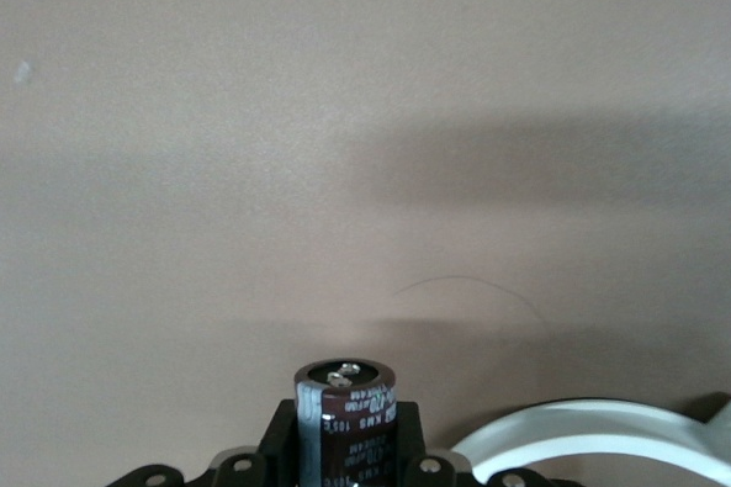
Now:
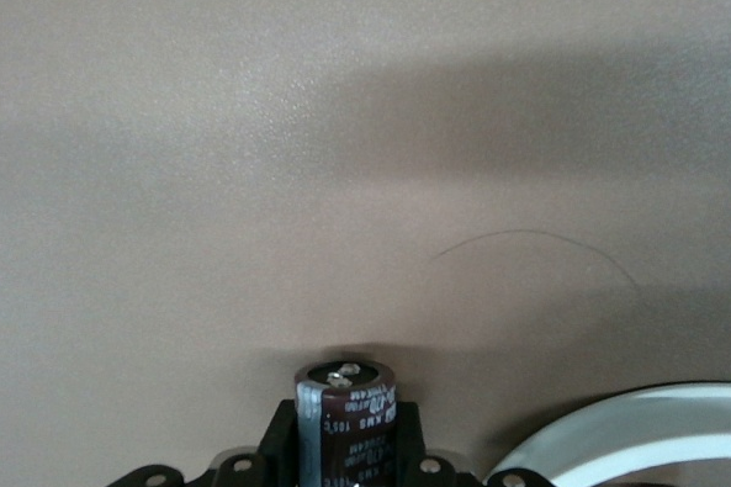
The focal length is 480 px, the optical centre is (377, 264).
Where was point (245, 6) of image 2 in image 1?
[263, 100]
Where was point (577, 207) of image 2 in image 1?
[502, 262]
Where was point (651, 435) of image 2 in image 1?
[549, 435]
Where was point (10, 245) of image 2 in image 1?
[59, 265]
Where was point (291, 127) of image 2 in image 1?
[292, 189]
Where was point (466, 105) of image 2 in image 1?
[422, 182]
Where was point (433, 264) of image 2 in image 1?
[394, 298]
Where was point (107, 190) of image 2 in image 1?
[144, 227]
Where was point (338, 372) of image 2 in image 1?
on the gripper
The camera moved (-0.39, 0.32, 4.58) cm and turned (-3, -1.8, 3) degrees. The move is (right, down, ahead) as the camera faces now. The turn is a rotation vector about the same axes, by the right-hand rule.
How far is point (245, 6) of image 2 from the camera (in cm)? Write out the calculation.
Match in image 1: (263, 100)
Lens distortion: small
Without the rotation = (263, 100) rotated by (3, 1.8, -3) degrees = (268, 79)
Disparity in y = 79 − 6 = 73 px
Pixels from centre = 79 − 264 = -185 px
Depth = (focal length × move down − pixels from centre × move ahead) / disparity = (480 × 0.32 − (-185) × 4.58) / 73 = (153.6 − (-847.3)) / 73 = 1000.9 / 73 = 13.7 cm
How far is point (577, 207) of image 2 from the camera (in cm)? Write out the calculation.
Match in image 1: (502, 262)
Lens distortion: small
Without the rotation = (502, 262) rotated by (3, 1.8, -3) degrees = (518, 230)
Disparity in x = 518 − 577 = -59 px
Pixels from centre = 518 − 377 = 141 px
Depth = (focal length × move right − pixels from centre × move ahead) / disparity = (480 × (-0.39) − 141 × 4.58) / (-59) = (-187.2 − 645.78) / (-59) = -832.98 / (-59) = 14.1 cm
